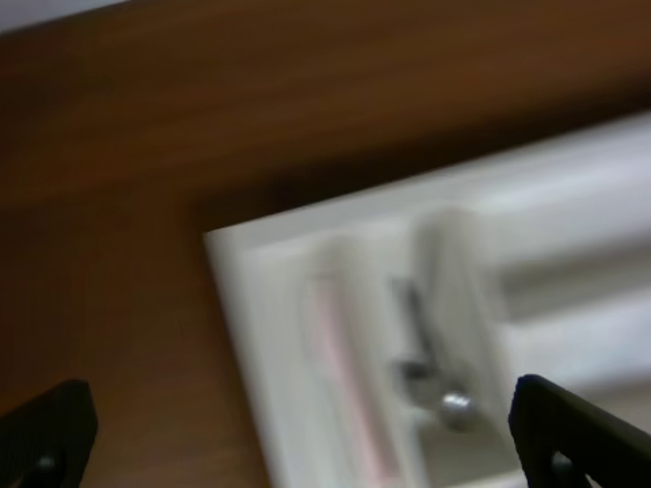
**Question:** Any idea how far point [247, 68] is from point [577, 454]? (Unit: millimeters) No need to be exact. Reply in plain English.
**Answer:** roughly 363 millimeters

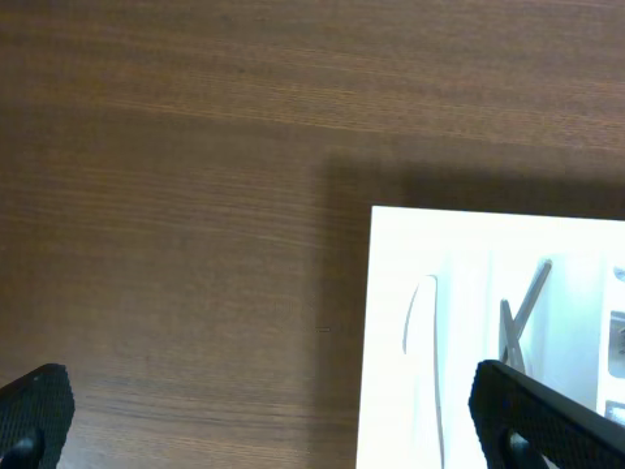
**Question:** Any idea how far point [90, 192] is from point [87, 216]? (Unit: millimeters) No need to be exact. Reply in plain English.
**Answer:** roughly 22 millimeters

